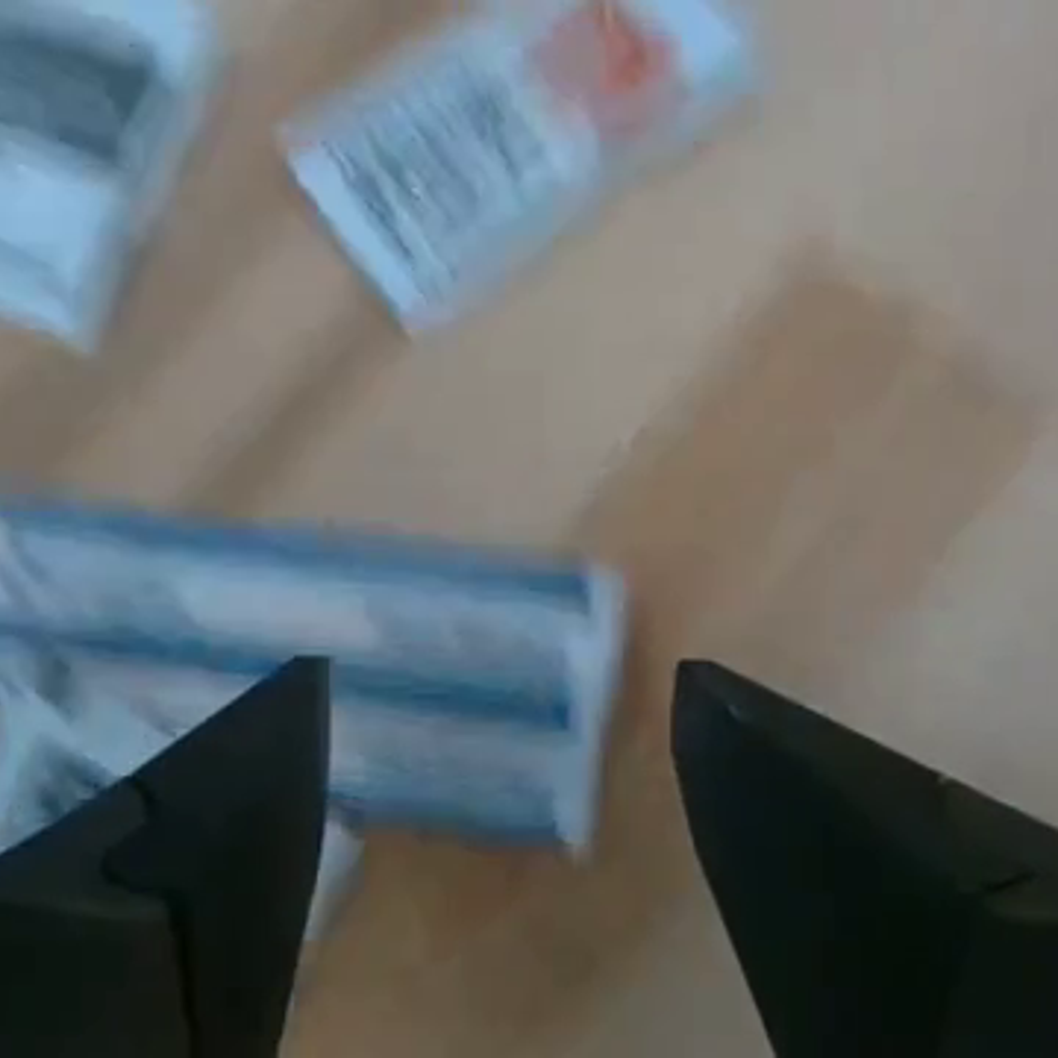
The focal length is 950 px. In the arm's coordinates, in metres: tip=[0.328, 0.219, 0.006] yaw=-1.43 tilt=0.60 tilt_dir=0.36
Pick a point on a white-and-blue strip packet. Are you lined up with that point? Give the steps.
White-and-blue strip packet: pixel (418, 624)
Going straight down, the gripper lands at: (512, 700)
Gap right in the picture: about -0.012 m
Gap up in the picture: about 0.010 m
Picture right, in the arm's axes = (cos(yaw), sin(yaw)) = (cos(-1.43), sin(-1.43)) = (0.140, -0.990)
Picture up, in the arm's axes = (-sin(yaw), cos(yaw)) = (0.990, 0.140)
Move = gap right * picture right + gap up * picture up = -0.012 * (0.140, -0.990) + 0.010 * (0.990, 0.140) = (0.008, 0.013) m
Goal = tip + move = (0.328, 0.219) + (0.008, 0.013) = (0.336, 0.232) m
Length of the move = sqrt(0.008^2 + 0.013^2) = 0.015 m
Lined up (within 0.02 m)? 0.015 < 0.02, so yes
